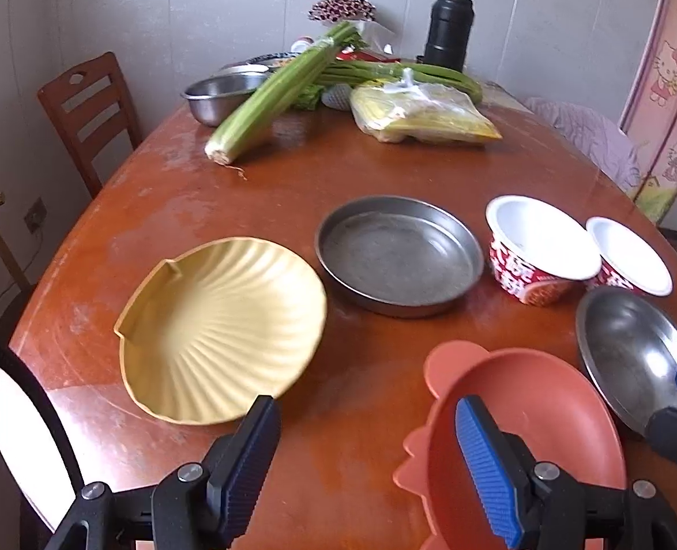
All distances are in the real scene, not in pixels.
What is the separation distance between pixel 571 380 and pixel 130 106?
4.682 feet

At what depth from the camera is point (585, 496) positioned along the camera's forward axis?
0.053m

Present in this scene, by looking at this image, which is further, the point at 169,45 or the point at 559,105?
the point at 559,105

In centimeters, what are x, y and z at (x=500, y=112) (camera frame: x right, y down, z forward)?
(35.9, -38.5, 69.3)

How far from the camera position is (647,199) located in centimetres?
154.1

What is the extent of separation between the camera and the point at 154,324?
0.233 metres

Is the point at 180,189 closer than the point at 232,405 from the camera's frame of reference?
No

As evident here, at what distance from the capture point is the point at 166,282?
0.252 metres

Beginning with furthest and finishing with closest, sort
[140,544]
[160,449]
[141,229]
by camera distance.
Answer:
[141,229] > [160,449] > [140,544]

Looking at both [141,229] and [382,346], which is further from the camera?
[141,229]

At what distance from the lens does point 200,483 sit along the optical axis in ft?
0.225

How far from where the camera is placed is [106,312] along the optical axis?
0.825 feet

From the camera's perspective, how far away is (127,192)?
0.387 metres

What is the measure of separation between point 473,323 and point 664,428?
0.594 feet

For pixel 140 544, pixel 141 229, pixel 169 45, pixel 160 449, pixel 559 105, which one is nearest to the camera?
pixel 140 544

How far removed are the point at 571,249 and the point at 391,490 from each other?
259 millimetres

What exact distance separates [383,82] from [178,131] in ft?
1.164

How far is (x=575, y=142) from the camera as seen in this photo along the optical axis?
112.9 cm

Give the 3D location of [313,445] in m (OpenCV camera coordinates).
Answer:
(-0.016, 0.097, 0.186)

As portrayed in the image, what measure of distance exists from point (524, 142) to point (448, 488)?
24.62 inches

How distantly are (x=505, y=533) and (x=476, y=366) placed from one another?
14.4 cm

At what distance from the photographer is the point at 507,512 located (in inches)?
2.32

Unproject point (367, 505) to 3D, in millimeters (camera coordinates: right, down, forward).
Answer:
(13, 123, 161)
